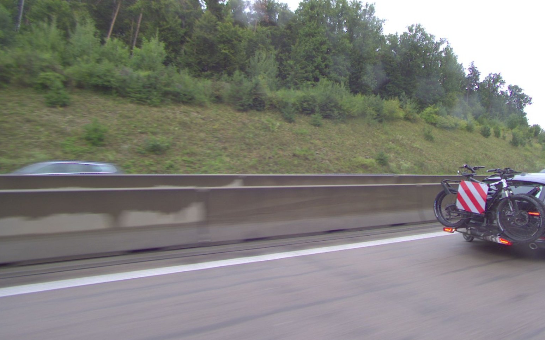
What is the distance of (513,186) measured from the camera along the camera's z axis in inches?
177

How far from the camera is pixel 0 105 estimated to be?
27.7 metres

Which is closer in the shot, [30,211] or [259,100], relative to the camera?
[30,211]

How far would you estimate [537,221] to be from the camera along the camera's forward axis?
15.7ft

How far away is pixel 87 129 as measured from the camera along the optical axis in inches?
1089

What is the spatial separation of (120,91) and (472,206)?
36.1m

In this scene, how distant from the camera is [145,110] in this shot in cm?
3347

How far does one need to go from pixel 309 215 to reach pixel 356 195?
2385 mm

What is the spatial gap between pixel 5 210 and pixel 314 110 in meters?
41.3

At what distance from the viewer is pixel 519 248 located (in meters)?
4.51

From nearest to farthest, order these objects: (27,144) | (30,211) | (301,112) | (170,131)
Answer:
(30,211)
(27,144)
(170,131)
(301,112)

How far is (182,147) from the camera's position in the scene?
30.9 m

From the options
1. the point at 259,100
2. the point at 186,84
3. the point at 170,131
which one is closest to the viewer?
the point at 170,131

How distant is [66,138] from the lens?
2704 cm

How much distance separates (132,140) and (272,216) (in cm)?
2523

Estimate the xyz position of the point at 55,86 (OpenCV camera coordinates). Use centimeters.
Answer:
(-1829, -677, 3004)

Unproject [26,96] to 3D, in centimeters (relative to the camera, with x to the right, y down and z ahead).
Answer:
(-2053, -598, 2989)

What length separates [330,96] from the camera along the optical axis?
157 feet

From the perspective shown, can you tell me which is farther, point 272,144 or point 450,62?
point 272,144

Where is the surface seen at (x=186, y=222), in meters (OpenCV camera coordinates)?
(-1.53, 0.89, 6.32)

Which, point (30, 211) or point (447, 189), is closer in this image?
point (447, 189)

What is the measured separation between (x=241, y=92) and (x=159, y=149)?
13879 mm

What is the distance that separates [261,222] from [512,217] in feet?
14.0
